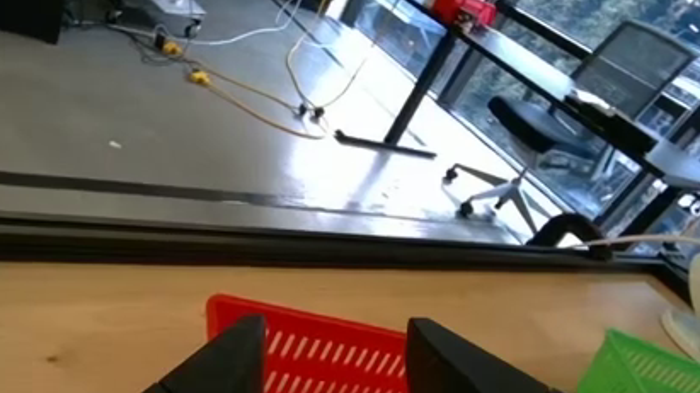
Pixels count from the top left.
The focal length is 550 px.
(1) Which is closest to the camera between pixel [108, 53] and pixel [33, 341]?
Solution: Pixel [33, 341]
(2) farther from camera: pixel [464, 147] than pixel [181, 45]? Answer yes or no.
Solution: Yes
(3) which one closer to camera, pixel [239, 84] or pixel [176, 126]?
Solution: Pixel [176, 126]
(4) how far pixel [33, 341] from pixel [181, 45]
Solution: 3.13 meters
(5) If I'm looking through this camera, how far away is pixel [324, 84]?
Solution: 3.71 meters
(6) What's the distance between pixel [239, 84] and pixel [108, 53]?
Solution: 0.71 meters
